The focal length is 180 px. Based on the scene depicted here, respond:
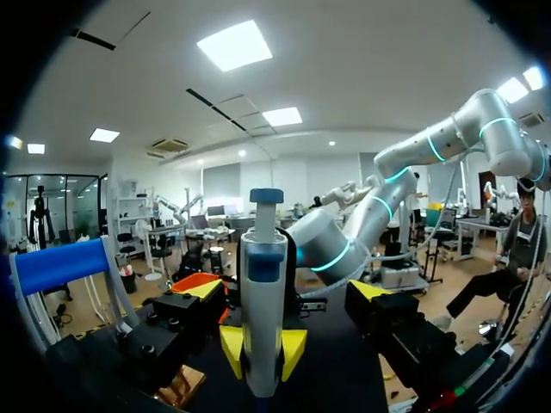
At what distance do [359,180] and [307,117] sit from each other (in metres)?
2.684

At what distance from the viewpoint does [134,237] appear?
3.250m

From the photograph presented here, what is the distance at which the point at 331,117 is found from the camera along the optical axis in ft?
9.688

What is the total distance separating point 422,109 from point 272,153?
3913 millimetres

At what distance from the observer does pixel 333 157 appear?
4979mm

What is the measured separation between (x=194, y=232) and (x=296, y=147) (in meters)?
3.450

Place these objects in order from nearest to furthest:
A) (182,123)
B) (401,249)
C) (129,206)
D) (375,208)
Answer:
1. (375,208)
2. (401,249)
3. (182,123)
4. (129,206)

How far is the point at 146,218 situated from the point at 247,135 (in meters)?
3.343

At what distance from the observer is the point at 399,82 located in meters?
1.546

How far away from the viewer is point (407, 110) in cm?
223.1

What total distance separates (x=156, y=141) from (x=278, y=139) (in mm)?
2787

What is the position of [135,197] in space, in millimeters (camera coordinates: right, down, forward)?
(-3738, -458, 3467)

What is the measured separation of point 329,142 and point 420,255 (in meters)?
3.261

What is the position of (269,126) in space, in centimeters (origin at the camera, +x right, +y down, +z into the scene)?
(-29.6, -176.3, 328.6)

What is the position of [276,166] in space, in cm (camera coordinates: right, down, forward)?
(-21.8, -147.2, 534.5)

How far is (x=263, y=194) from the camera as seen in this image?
0.288ft

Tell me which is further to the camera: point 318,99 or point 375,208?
point 318,99

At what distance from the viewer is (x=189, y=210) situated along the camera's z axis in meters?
2.969

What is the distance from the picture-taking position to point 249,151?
4514mm

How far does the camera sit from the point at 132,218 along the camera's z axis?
3.311 metres

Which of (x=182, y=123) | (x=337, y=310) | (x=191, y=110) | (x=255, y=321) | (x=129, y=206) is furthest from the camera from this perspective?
(x=129, y=206)

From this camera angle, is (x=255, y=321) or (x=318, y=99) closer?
(x=255, y=321)

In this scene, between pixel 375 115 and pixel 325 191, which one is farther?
pixel 325 191
